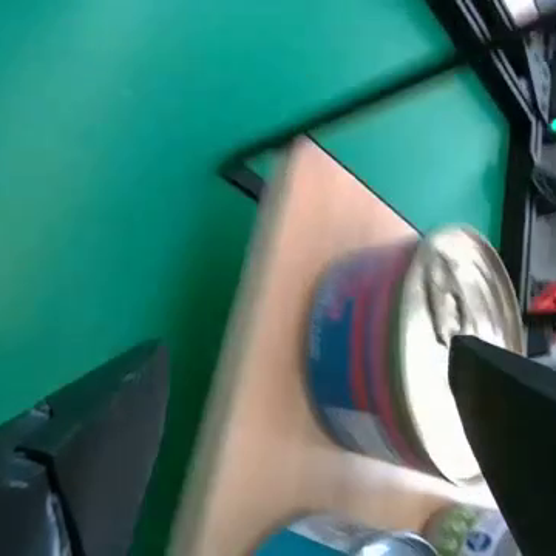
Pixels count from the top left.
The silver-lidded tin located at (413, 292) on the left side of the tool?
No
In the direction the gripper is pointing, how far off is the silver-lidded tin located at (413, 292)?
Approx. 4.7 cm
